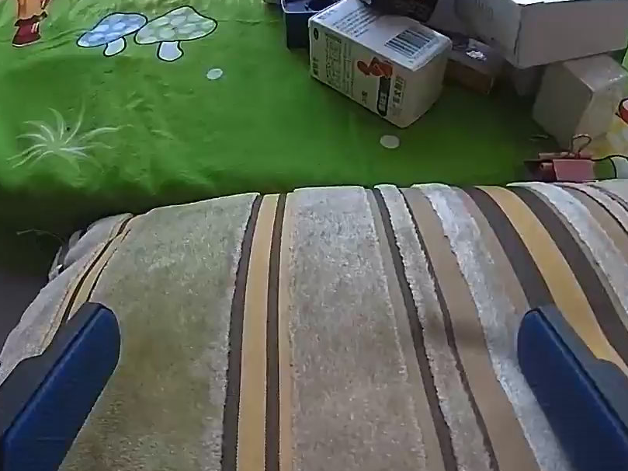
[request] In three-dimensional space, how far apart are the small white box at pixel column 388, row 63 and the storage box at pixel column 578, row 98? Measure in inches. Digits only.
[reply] 4.0
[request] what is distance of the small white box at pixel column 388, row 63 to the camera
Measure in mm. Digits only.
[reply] 226
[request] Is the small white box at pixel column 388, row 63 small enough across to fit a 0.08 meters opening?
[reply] Yes
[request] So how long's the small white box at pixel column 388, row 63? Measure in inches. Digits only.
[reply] 3.1
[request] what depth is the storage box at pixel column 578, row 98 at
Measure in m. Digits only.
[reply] 0.218
